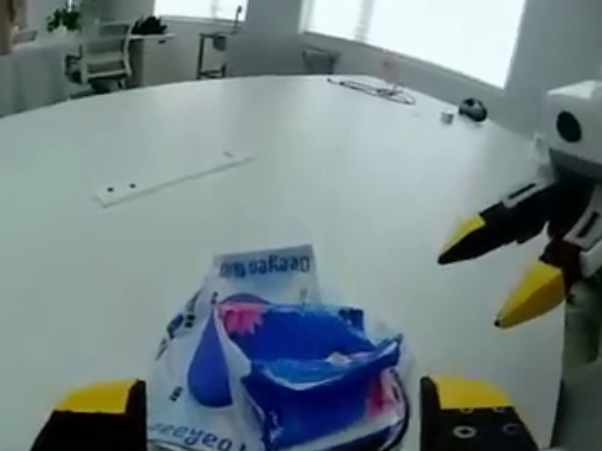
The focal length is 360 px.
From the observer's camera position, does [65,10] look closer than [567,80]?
No

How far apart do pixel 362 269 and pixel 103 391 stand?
35.0 centimetres

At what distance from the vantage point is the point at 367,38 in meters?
2.462

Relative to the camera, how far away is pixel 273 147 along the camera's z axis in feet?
2.237

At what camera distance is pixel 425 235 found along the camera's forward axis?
0.504 meters

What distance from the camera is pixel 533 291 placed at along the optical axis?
17.4 centimetres

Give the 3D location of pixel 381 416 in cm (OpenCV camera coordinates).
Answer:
(5.9, 13.7, 22.6)

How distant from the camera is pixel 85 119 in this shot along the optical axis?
2.246 ft

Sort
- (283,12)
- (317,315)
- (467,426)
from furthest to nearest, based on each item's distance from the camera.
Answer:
(283,12), (317,315), (467,426)

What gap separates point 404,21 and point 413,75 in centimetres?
43.3

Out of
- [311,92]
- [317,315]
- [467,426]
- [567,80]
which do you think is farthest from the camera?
[567,80]

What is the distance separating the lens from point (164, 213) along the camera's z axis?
1.412 feet

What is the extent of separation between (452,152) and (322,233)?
648 mm

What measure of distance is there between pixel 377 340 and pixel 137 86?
11.246ft

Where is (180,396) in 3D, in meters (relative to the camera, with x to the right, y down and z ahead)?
(-0.084, 0.121, 0.221)

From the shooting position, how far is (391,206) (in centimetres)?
56.2

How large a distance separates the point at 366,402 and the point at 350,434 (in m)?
0.028

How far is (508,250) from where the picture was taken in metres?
0.516

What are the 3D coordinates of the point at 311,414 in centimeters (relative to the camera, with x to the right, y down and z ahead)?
(0.8, 11.4, 19.3)

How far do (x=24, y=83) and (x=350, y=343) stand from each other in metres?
1.128

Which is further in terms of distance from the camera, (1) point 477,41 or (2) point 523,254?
(1) point 477,41

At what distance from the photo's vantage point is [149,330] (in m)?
0.280

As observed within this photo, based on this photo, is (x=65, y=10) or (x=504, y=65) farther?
(x=65, y=10)
